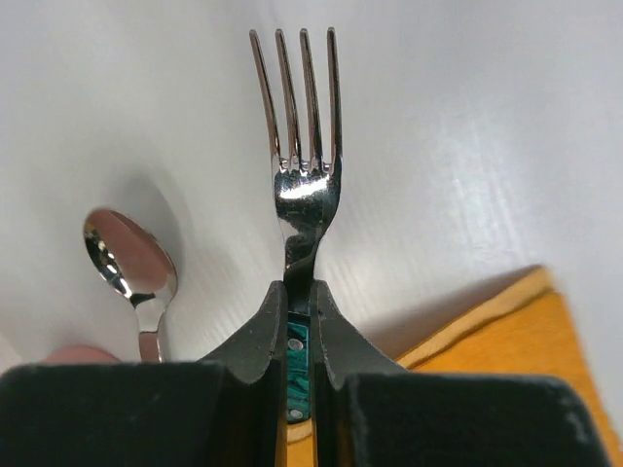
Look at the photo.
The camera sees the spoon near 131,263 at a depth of 17.0 cm.
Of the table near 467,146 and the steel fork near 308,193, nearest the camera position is the steel fork.
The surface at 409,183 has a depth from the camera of 16.8 cm.
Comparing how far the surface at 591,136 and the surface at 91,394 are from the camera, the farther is the surface at 591,136.
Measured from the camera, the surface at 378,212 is 17.3 cm away.
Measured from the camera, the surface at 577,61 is 14.6 cm away.
